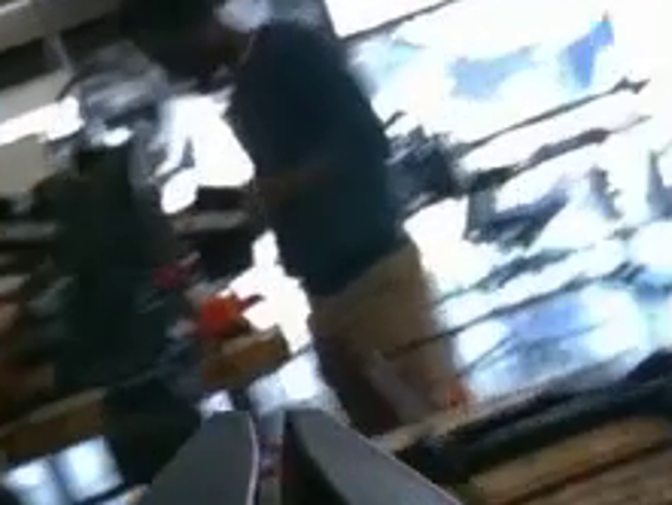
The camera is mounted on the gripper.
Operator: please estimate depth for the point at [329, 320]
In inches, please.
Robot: about 80.0 in
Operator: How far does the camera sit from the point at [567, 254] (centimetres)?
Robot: about 466.9 cm
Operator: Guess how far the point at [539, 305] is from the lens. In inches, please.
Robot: about 179.3 in
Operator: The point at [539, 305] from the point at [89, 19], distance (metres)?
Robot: about 2.455 m
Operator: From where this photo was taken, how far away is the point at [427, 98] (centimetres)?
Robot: about 467.6 cm
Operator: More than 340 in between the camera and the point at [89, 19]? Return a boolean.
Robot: false
